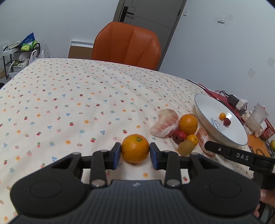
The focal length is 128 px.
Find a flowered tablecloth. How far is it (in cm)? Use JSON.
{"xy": [77, 103], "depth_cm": 22.8}
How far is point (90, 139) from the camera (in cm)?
17.8
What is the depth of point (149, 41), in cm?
83.0
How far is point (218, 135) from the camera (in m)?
0.239
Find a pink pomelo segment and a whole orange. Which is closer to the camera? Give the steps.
Pink pomelo segment: pixel (164, 124), depth ≈ 23.3 cm
Whole orange: pixel (135, 148), depth ≈ 14.5 cm
Compare the depths: 14.5 < 23.3
Closer: whole orange
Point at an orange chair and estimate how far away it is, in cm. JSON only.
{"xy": [127, 43], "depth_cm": 84.8}
